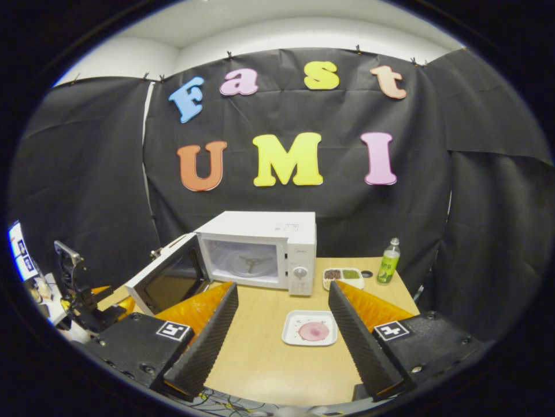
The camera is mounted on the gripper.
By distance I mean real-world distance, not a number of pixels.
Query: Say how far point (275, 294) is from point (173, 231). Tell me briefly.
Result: Just about 32.2 inches.
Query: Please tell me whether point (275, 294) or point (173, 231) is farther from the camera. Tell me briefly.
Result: That's point (173, 231).
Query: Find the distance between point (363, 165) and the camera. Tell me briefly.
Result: Around 33.2 inches.
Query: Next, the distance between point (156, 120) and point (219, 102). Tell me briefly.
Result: Just about 16.7 inches.
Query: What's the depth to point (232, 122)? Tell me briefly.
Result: Looks like 35.7 inches.
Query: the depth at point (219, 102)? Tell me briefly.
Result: I'd say 34.4 inches.
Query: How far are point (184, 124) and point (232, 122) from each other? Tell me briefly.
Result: Roughly 12.0 inches in a straight line.
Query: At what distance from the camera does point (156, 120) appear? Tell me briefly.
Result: About 33.4 inches.
